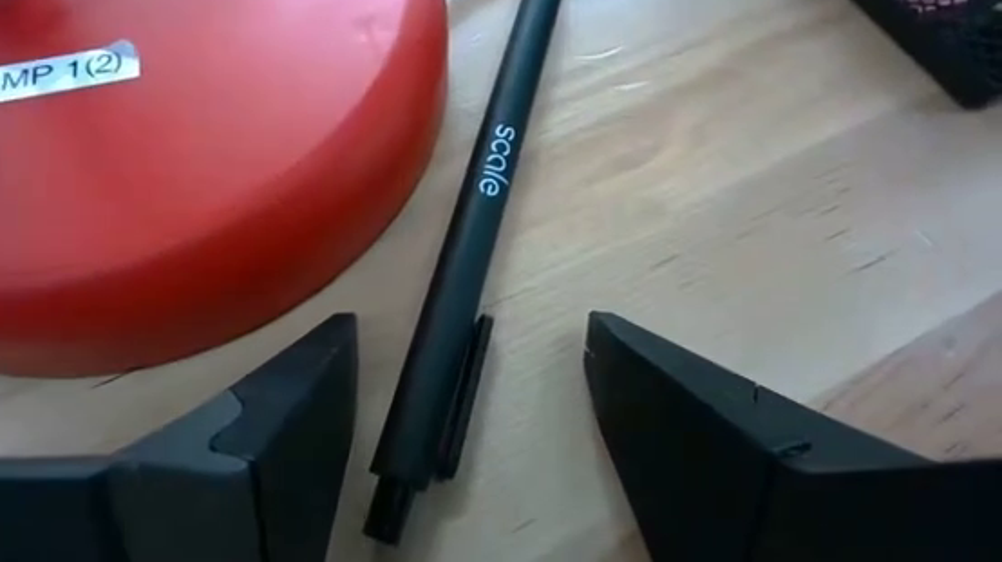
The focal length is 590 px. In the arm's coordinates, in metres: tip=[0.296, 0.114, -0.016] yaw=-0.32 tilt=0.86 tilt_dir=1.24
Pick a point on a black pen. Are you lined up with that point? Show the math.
Black pen: at (425, 429)
Spot straight below the gripper: (481, 343)
Error right in the picture ≈ -0.010 m
Error up in the picture ≈ -0.016 m
Picture right, in the arm's axes = (cos(yaw), sin(yaw)) = (cos(-0.32), sin(-0.32)) = (0.949, -0.315)
Picture up, in the arm's axes = (-sin(yaw), cos(yaw)) = (0.315, 0.949)
Move = error right · picture right + error up · picture up = -0.010 · (0.949, -0.315) + (-0.016) · (0.315, 0.949) = (-0.015, -0.012) m
New position = tip + move = (0.296, 0.114) + (-0.015, -0.012) = (0.281, 0.102) m
Length of the move = √((-0.015)² + (-0.012)²) = 0.019 m
Lined up (within 0.02 m)? 0.019 < 0.02, so yes
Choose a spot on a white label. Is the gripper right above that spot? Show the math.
White label: at (103, 65)
Spot straight below the gripper: (481, 343)
Error right in the picture ≈ -0.069 m
Error up in the picture ≈ 0.043 m
Picture right, in the arm's axes = (cos(yaw), sin(yaw)) = (cos(-0.32), sin(-0.32)) = (0.949, -0.315)
Picture up, in the arm's axes = (-sin(yaw), cos(yaw)) = (0.315, 0.949)
Move = error right · picture right + error up · picture up = -0.069 · (0.949, -0.315) + 0.043 · (0.315, 0.949) = (-0.052, 0.063) m
New position = tip + move = (0.296, 0.114) + (-0.052, 0.063) = (0.244, 0.177) m
Length of the move = √((-0.052)² + 0.063²) = 0.082 m
Lined up (within 0.02 m)? 0.082 ≥ 0.02, so no
